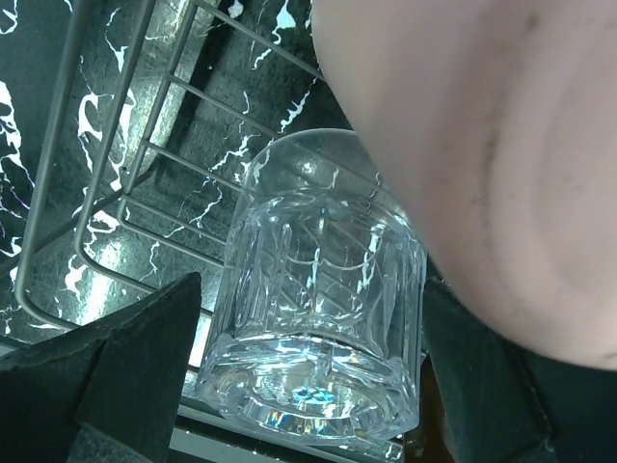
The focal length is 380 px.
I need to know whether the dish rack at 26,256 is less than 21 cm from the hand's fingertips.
yep
